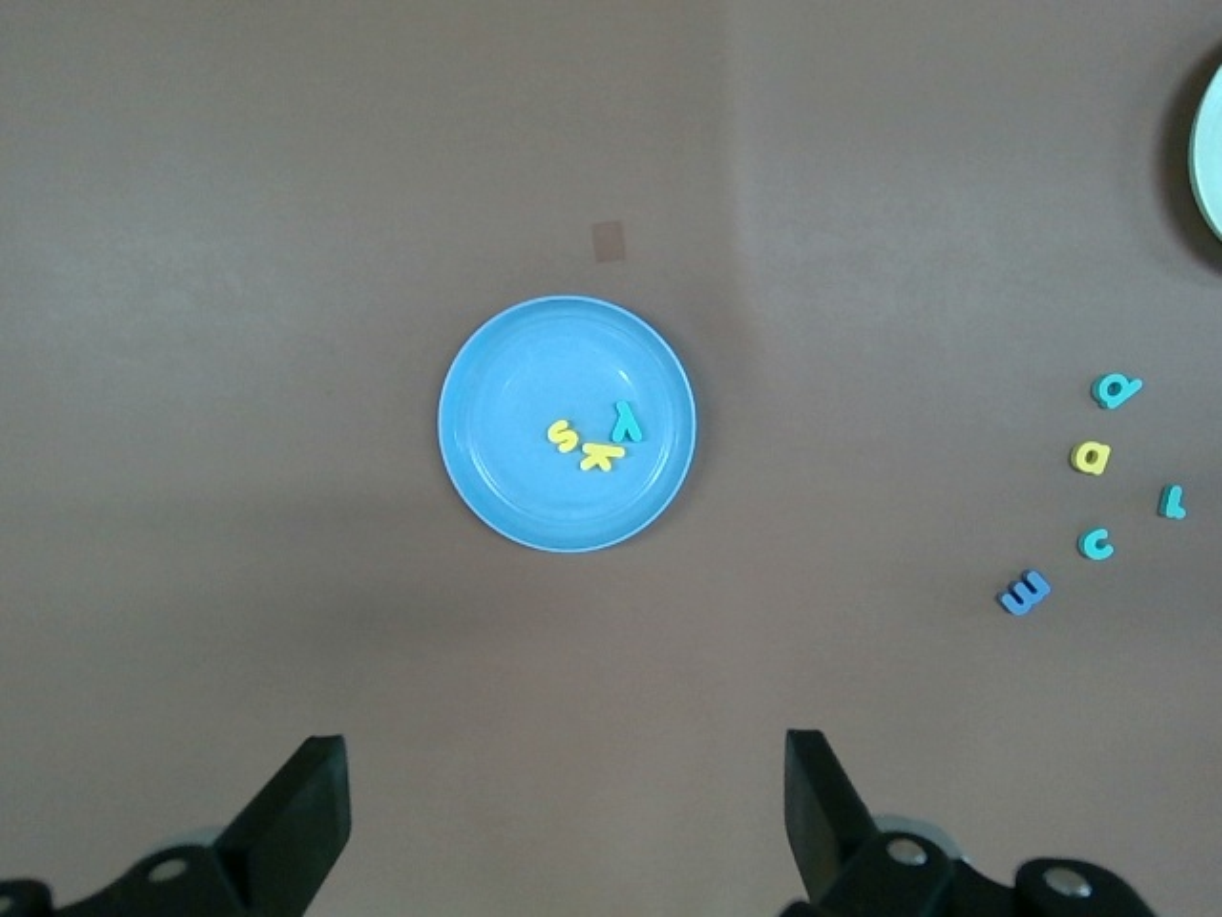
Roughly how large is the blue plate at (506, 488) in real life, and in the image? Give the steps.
Real span ~ 19.8 cm
Edges: (438, 425), (695, 425)
Span in pixels = 695 - 438 = 257 px
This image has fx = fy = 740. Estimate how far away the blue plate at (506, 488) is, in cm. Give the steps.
Depth = focal length * real span / span in pixels = 740 * 19.8 / 257 = 57.0 cm
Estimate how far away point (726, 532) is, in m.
0.604
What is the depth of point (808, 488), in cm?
59.8
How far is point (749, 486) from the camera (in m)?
0.598
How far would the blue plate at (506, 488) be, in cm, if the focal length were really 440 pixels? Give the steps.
Depth = focal length * real span / span in pixels = 440 * 19.8 / 257 = 33.9 cm
